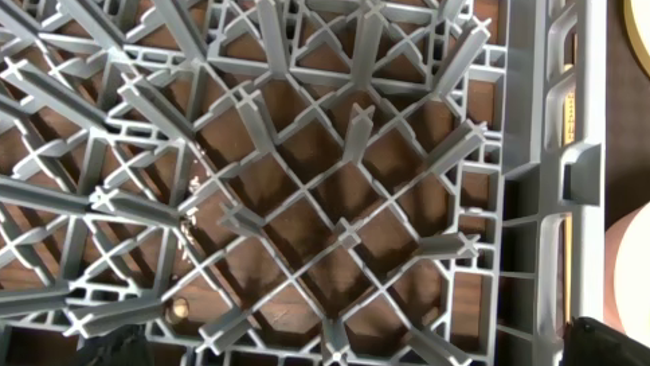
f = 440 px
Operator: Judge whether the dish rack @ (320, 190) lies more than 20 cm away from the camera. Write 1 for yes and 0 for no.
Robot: 1
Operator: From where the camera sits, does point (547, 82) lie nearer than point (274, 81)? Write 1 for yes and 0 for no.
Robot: 1
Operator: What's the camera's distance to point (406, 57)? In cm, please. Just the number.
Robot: 29.4
